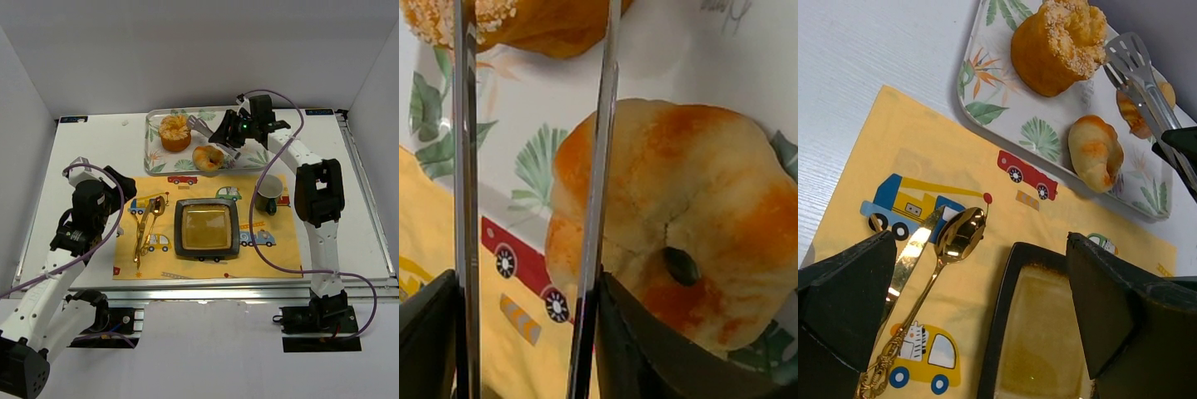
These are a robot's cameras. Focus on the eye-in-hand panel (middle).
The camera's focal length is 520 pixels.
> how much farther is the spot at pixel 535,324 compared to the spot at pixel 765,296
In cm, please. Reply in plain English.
In this image, the spot at pixel 535,324 is behind the spot at pixel 765,296 by roughly 11.8 cm.
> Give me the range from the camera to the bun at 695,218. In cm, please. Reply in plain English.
Relative to the camera, the bun at 695,218 sits at a depth of 18.8 cm.
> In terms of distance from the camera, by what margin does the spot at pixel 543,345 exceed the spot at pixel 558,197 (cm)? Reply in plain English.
Compared with the spot at pixel 558,197, the spot at pixel 543,345 is farther from the lens by 9.2 cm.
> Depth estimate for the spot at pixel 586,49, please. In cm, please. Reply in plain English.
The z-distance from the camera to the spot at pixel 586,49 is 26.2 cm.
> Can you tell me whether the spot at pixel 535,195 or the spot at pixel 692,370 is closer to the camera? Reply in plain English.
Between the spot at pixel 535,195 and the spot at pixel 692,370, the one closer to the camera is the spot at pixel 692,370.
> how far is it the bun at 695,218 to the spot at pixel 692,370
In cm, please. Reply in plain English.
The vector from the bun at 695,218 to the spot at pixel 692,370 has a length of 11.2 cm.
